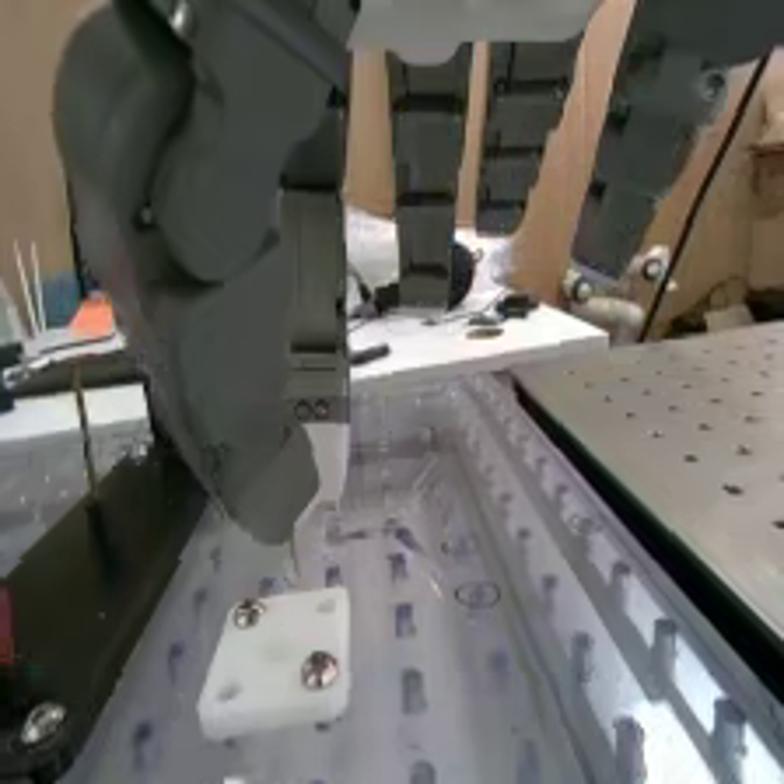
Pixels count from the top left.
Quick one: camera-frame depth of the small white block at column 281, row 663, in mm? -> 134
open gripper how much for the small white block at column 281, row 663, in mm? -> 40
